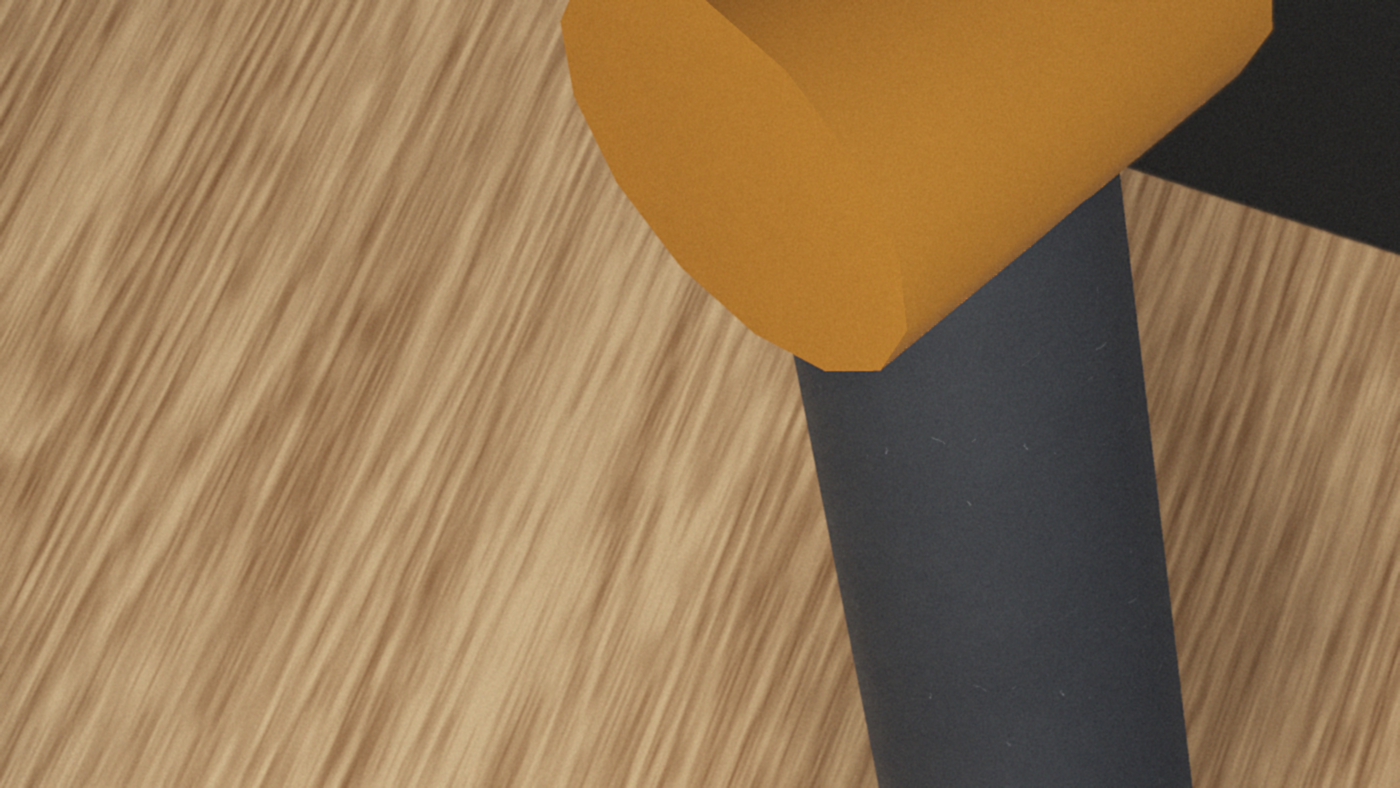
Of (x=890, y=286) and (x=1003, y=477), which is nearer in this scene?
(x=890, y=286)

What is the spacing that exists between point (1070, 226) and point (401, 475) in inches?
19.87

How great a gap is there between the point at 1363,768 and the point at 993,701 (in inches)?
14.85

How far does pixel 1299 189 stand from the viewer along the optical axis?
2553mm

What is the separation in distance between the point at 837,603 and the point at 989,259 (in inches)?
19.72

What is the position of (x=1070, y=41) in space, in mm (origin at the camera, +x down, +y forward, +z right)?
(-63, 856, 66)

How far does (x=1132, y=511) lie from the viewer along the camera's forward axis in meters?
0.96

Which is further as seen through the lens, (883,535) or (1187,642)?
(1187,642)

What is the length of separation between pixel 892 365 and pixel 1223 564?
47.5 cm

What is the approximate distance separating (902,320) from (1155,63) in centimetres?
6.8

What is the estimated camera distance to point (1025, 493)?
3.082ft

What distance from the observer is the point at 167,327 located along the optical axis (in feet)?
4.58

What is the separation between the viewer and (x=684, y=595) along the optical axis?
1358mm

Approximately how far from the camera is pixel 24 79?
4.718 feet

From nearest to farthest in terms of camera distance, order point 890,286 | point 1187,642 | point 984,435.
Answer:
point 890,286, point 984,435, point 1187,642

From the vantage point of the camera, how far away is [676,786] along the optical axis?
1.33 metres

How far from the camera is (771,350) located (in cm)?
140.1

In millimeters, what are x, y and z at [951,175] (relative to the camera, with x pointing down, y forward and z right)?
(-39, 845, 44)

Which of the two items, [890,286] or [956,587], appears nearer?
[890,286]

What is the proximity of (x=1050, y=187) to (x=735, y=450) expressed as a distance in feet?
1.71

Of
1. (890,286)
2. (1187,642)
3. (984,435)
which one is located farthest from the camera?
(1187,642)

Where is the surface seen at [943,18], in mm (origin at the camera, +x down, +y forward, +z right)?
(-66, 844, 43)

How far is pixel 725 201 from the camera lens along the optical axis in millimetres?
881
